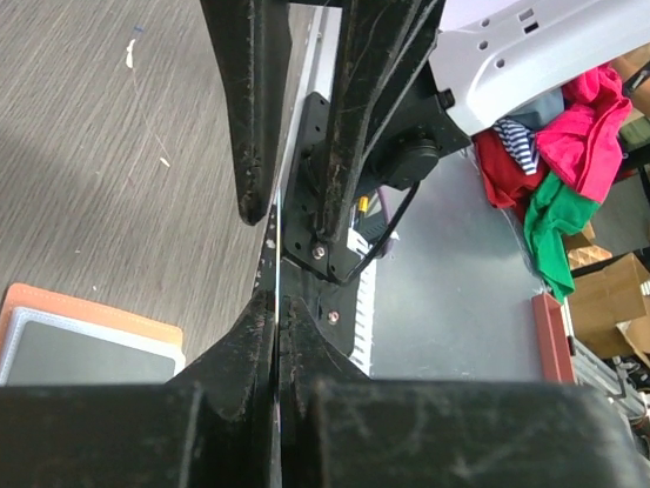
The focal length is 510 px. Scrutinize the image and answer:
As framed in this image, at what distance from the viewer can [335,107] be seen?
0.416 ft

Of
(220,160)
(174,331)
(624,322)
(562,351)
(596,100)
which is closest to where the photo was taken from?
(174,331)

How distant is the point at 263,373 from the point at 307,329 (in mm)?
25

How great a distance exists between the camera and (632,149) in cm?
463.5

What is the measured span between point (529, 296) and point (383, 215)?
33.1 centimetres

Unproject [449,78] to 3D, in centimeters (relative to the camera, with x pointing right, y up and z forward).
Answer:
(8.5, 11.4, 35.4)

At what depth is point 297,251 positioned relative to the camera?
1.336ft

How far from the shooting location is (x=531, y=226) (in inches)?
31.33

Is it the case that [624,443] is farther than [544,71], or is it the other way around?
[544,71]

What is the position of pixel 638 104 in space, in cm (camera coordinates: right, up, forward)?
(77.8, 34.9, 131.9)

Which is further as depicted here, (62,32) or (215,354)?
(62,32)

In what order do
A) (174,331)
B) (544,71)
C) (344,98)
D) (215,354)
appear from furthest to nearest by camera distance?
(544,71) > (174,331) > (344,98) > (215,354)

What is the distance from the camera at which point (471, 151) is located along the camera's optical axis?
78.2 centimetres

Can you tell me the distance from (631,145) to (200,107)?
16.620 ft

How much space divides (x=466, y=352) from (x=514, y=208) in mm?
332

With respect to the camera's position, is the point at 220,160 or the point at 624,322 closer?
the point at 220,160

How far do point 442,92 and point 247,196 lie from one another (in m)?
0.253

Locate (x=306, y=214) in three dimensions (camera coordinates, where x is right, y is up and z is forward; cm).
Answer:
(-1.7, 2.5, 43.0)

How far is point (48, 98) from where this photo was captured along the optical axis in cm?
30.3

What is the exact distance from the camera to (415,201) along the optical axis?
0.597 m

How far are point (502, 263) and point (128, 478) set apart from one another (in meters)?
0.729

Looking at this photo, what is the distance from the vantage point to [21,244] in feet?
0.857

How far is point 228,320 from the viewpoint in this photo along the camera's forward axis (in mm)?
345
